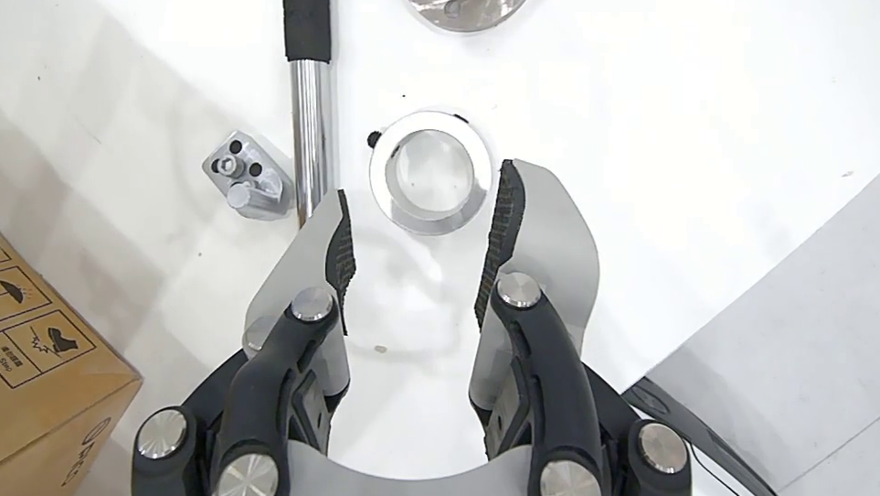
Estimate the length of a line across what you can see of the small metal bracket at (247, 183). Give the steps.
Physical span ≈ 2.9 cm
Edge pixels: (228, 203), (274, 157)
Apparent span = √((274 − 228)² + (203 − 157)²) = 65 px
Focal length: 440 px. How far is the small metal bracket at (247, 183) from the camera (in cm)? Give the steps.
Distance = focal length × physical span ÷ apparent span = 440 × 2.9 ÷ 65 = 19.6 cm
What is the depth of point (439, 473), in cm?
20.3
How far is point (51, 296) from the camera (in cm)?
23.8
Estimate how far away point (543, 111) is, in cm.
17.2
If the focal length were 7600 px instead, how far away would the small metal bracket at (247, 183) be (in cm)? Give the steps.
Distance = focal length × physical span ÷ apparent span = 7600 × 2.9 ÷ 65 = 339.1 cm
